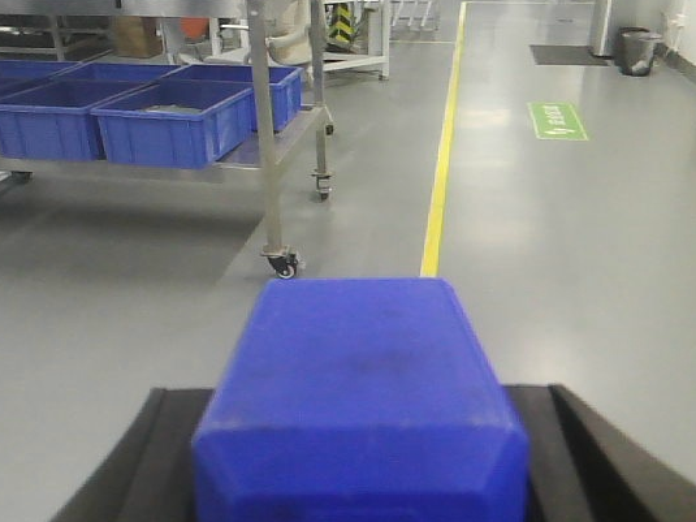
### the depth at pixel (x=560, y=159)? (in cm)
301.7

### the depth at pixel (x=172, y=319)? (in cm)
189.8

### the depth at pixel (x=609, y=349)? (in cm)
174.3

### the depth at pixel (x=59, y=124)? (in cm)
192.0

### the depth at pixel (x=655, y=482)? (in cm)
8.8

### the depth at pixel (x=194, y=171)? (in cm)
194.6

